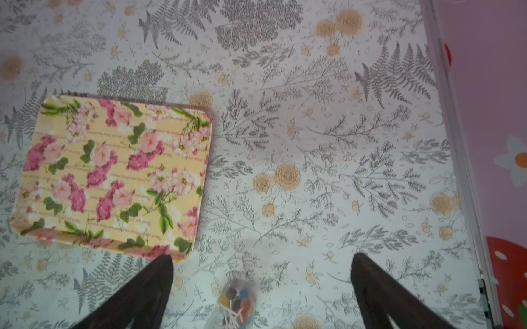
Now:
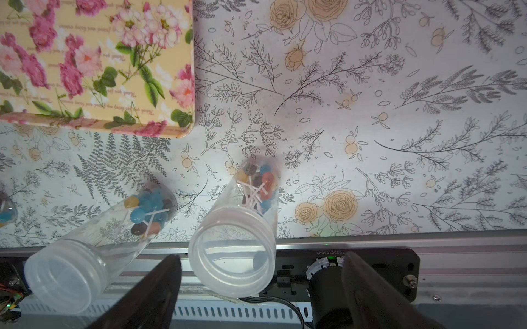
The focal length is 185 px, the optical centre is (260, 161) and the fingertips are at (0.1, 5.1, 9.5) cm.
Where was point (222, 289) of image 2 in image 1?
out of view
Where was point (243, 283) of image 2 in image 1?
out of view
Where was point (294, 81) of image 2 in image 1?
[267, 224]
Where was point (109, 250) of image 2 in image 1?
out of view
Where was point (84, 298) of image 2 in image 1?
out of view
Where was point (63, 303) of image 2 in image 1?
out of view
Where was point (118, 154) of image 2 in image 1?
[120, 270]
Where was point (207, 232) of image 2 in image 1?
out of view
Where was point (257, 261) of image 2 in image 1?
out of view
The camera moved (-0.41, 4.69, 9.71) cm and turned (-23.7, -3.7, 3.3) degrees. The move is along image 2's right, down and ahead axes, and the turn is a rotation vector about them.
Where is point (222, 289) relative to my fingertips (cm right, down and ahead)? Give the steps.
Same point in image 1: out of view, so can't triangulate
Estimated depth ≈ 12.8 cm
Right of the camera ≈ -2.7 cm
Down from the camera ≈ 8.3 cm
Offset = (right, down, depth) − fingertips = (-2.7, 8.3, 12.8) − (0.1, 5.1, 9.5) = (-2.8, 3.2, 3.3) cm
Is that point where the fingertips would close? no
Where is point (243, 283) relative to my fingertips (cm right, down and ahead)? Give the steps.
Same point in image 1: out of view, so can't triangulate
Estimated depth ≈ 12.7 cm
Right of the camera ≈ -1.2 cm
Down from the camera ≈ 7.9 cm
Offset = (right, down, depth) − fingertips = (-1.2, 7.9, 12.7) − (0.1, 5.1, 9.5) = (-1.3, 2.8, 3.2) cm
Is that point where the fingertips would close? no
